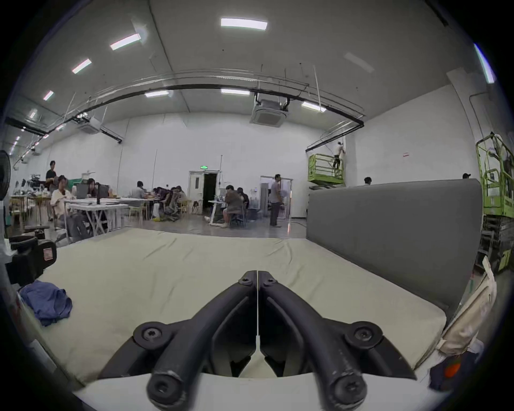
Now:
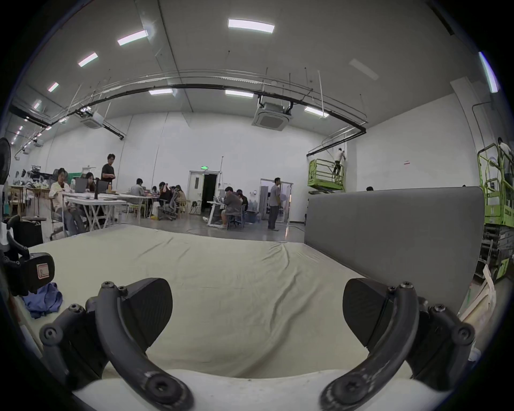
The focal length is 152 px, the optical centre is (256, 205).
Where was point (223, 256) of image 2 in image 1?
[228, 254]
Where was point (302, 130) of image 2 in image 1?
[300, 125]
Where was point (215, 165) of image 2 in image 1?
[215, 164]
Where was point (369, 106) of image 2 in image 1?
[366, 100]
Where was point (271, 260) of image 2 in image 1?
[274, 256]
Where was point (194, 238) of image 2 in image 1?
[197, 238]
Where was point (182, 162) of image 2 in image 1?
[181, 163]
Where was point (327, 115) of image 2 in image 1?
[324, 110]
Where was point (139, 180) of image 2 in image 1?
[139, 182]
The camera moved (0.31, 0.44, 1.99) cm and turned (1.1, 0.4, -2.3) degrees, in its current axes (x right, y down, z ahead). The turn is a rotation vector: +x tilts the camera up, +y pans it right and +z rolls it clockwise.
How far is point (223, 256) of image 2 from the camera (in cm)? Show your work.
In image 1: (228, 254)
Lens distortion: small
With the camera's turn undone = (228, 254) rotated by (-1.1, -0.4, 2.3) degrees = (225, 256)
Parallax in x = 225 - 223 = 2 px, too small to triangulate
Estimated depth ≈ 93.5 cm
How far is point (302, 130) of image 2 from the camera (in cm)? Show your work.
In image 1: (300, 125)
Lens distortion: too large to triangulate
Estimated depth ≈ 773.1 cm
